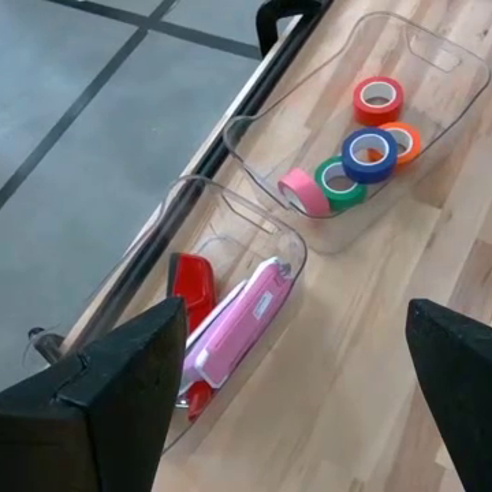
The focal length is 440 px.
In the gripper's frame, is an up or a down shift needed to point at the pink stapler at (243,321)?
down
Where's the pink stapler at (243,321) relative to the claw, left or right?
left
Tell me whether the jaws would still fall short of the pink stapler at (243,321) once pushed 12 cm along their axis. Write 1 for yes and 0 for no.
1
